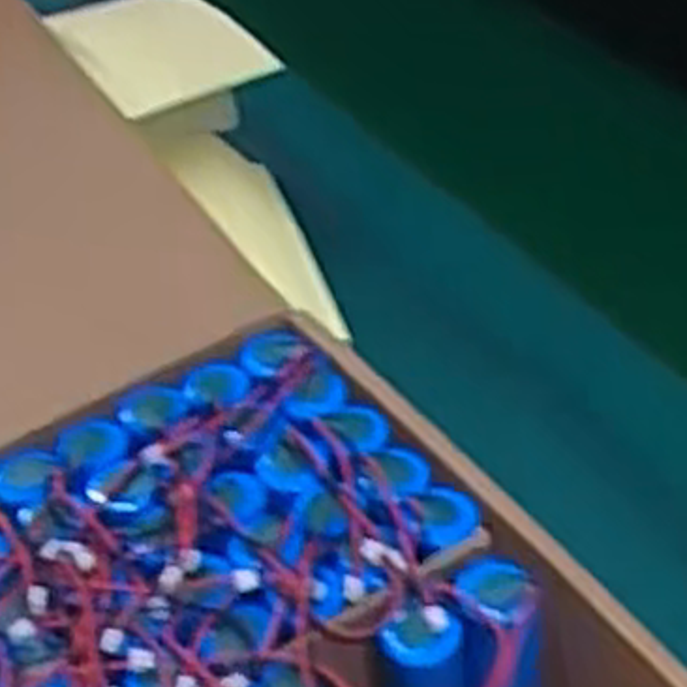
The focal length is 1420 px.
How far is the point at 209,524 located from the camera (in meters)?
0.35

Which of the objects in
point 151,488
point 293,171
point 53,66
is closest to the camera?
point 151,488

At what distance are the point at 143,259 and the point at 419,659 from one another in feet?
0.69

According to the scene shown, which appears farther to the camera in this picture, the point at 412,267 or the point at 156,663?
the point at 412,267

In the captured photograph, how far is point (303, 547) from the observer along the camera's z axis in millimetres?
348

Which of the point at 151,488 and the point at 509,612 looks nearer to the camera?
the point at 509,612

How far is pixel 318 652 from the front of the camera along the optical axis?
0.33 m

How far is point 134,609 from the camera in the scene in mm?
334

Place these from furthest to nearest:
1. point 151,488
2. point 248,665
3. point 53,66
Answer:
point 53,66 > point 151,488 > point 248,665

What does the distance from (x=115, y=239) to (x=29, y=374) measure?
0.06 meters

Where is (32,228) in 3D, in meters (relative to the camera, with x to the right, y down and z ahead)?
(-0.107, -0.040, 0.495)

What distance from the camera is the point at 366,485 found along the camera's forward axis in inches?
14.11

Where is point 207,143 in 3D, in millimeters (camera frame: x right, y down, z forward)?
(-51, -75, 531)

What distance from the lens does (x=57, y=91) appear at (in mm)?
484

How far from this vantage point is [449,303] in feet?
1.70

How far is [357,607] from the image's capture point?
1.094 feet

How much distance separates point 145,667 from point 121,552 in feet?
0.11

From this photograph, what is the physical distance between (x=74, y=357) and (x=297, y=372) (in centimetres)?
14.0

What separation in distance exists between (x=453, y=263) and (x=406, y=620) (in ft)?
0.74

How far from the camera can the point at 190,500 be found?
360 mm

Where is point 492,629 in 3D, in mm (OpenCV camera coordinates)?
(34, 64, 325)

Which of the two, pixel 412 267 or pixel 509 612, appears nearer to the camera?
pixel 509 612

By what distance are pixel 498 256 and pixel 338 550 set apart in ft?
0.70
